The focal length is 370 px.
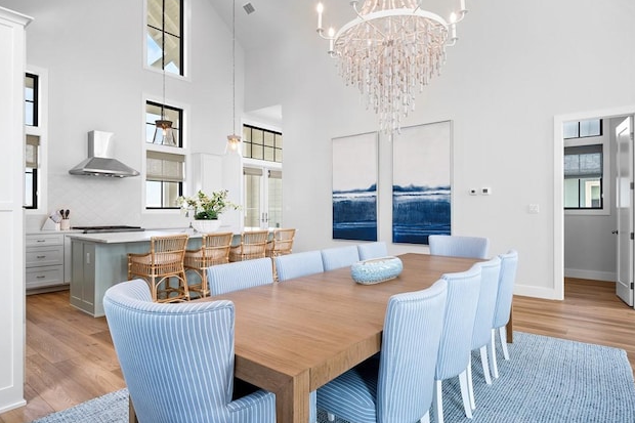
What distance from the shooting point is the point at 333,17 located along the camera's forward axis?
20.9 ft

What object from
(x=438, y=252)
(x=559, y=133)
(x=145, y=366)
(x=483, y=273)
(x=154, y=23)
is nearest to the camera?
(x=145, y=366)

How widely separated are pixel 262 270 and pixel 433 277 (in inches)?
43.3

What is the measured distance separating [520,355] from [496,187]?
263 centimetres

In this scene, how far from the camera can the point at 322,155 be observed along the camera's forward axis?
6.80 meters

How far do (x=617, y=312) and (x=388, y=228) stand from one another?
2956 mm

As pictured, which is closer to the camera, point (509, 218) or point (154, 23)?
point (509, 218)

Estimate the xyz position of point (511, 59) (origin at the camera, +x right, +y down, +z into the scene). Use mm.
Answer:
(2516, -1966, 4841)

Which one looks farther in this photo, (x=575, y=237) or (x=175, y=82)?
(x=175, y=82)

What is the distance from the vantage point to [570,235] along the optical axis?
239 inches

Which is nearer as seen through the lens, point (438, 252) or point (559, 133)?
point (438, 252)

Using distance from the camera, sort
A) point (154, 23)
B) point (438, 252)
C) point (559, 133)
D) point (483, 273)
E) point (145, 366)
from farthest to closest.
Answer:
point (154, 23)
point (559, 133)
point (438, 252)
point (483, 273)
point (145, 366)

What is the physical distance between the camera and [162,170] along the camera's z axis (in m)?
6.98

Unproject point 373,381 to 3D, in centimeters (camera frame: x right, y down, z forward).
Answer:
(23, 69, 153)

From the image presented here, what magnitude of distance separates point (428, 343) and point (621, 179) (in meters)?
4.69

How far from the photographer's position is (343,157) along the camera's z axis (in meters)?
6.44

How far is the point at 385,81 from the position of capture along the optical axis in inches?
131

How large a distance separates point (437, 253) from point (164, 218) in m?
5.13

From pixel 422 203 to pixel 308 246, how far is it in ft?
7.77

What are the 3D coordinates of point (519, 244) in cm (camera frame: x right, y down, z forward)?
(259, 42, 479)

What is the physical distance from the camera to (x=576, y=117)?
4.42 metres

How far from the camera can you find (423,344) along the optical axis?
4.51 ft

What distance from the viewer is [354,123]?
248 inches
